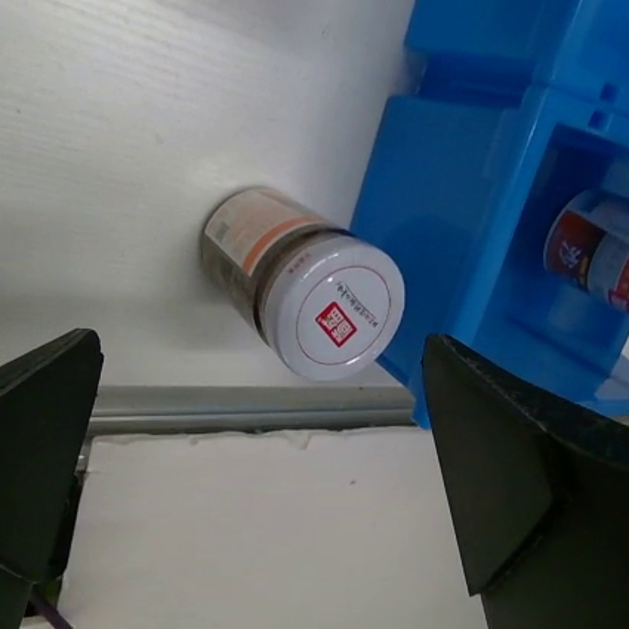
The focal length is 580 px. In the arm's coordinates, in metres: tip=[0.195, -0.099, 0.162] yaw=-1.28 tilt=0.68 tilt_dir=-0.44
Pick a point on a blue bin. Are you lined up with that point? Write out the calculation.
Blue bin: pixel (472, 173)
Where the gripper would land if it went straight down: (118, 203)
Offset right in the picture ≈ 0.134 m
Offset up in the picture ≈ 0.017 m
Picture right, in the arm's axes = (cos(yaw), sin(yaw)) = (cos(-1.28), sin(-1.28)) = (0.287, -0.958)
Picture up, in the arm's axes = (-sin(yaw), cos(yaw)) = (0.958, 0.287)
Move = offset right × picture right + offset up × picture up = 0.134 × (0.287, -0.958) + 0.017 × (0.958, 0.287) = (0.055, -0.123) m
Goal = tip + move = (0.195, -0.099) + (0.055, -0.123) = (0.250, -0.222) m
Length of the move = √(0.055² + (-0.123)²) = 0.135 m
Lined up (within 0.02 m)? 0.135 ≥ 0.02, so no
